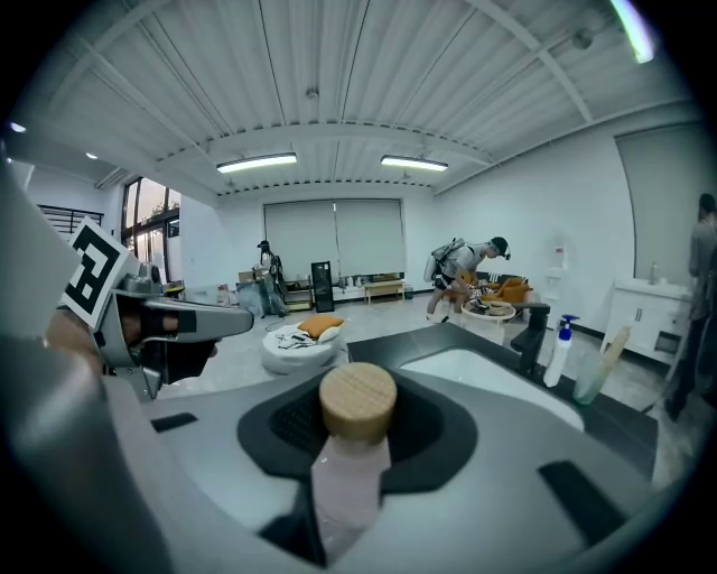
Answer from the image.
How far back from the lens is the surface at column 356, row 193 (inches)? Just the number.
141.1
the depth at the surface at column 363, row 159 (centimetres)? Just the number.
256.3
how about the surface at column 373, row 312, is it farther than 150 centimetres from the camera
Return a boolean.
true
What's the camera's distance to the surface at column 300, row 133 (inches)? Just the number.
61.8
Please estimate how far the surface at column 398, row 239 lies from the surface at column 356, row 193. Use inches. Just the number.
58.5
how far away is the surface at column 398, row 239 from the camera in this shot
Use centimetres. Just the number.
409.1
